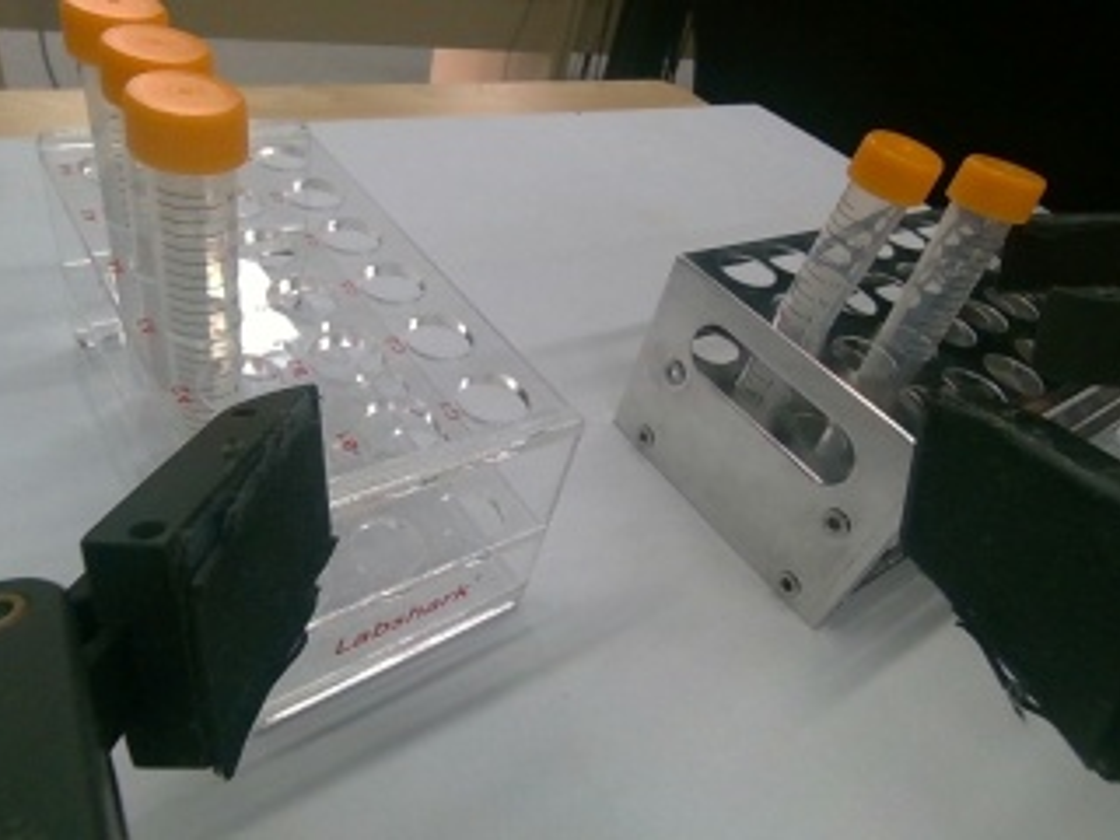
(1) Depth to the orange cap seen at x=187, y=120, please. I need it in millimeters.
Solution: 131
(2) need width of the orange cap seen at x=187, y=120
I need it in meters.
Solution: 0.020
